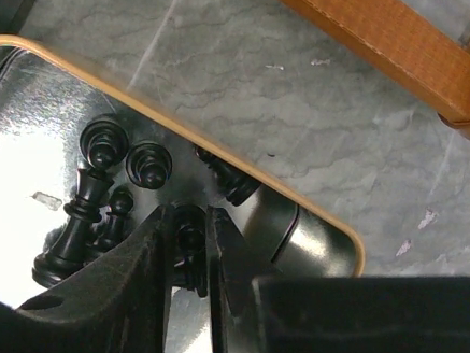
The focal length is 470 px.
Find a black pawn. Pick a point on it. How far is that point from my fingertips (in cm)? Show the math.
Where the fingertips would meet: pixel (190, 219), depth ≈ 14.9 cm
Black pawn: pixel (147, 157), depth ≈ 15.4 cm
Ahead = object depth - fingertip depth = 15.4 - 14.9 = 0.5 cm
Right of the fingertips ≈ -1.4 cm
Down from the fingertips ≈ -2.0 cm
Straight-line distance = √(ahead² + right² + down²) = √(0.5² + (-1.4)² + (-2.0)²) = 2.5 cm
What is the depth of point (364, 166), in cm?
17.9
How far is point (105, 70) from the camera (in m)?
0.154
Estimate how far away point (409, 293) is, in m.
0.035
